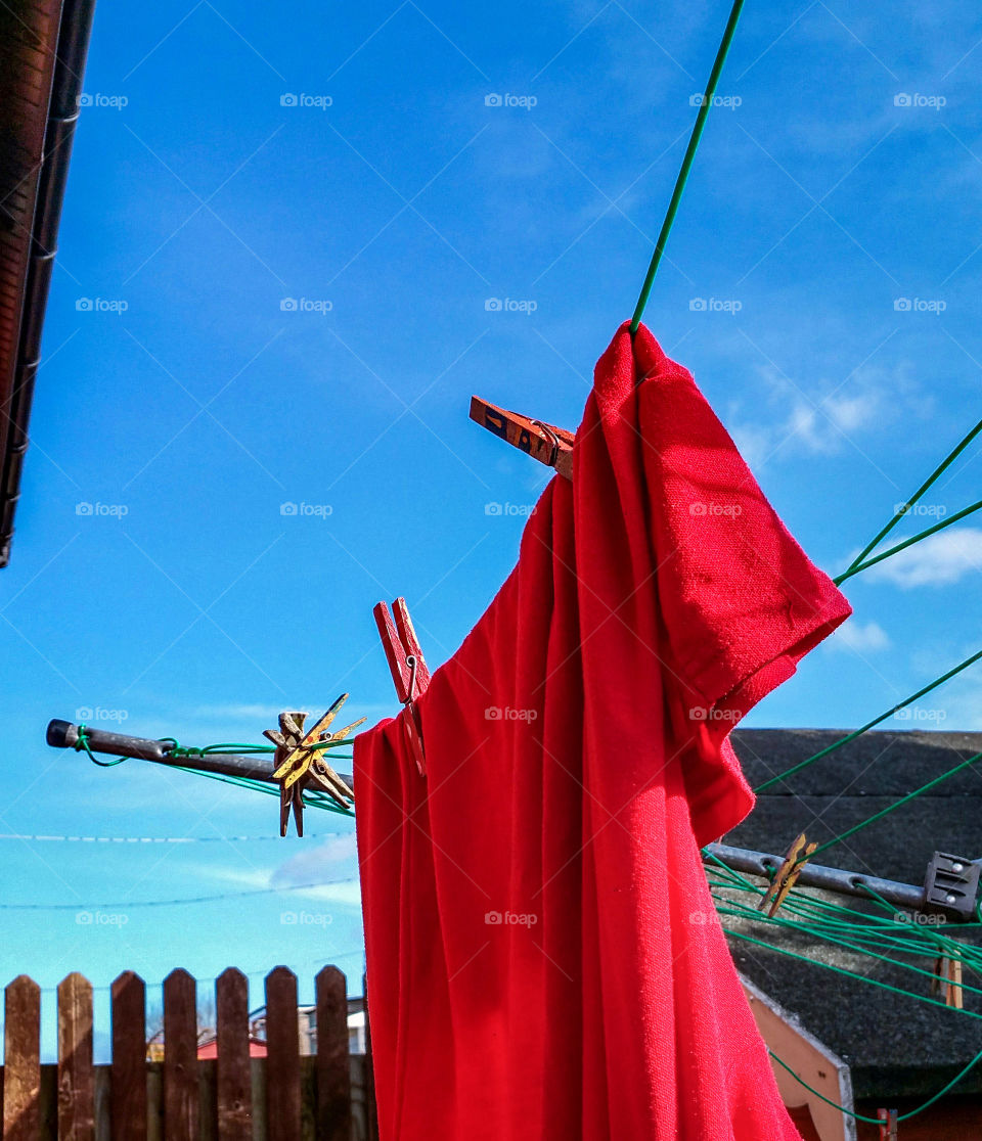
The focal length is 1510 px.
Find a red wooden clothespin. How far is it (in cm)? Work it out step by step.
Pixel: (404, 669)
Endpoints: (393, 602), (425, 774)
Apparent span = √((425 - 393)² + (774 - 602)²) = 175 px
True span ≈ 8.1 cm
Depth = focal length · true span / apparent span = 1510 · 8.1 / 175 = 69.9 cm
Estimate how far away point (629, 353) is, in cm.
54.6
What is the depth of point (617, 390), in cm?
54.3
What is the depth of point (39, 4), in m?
0.65
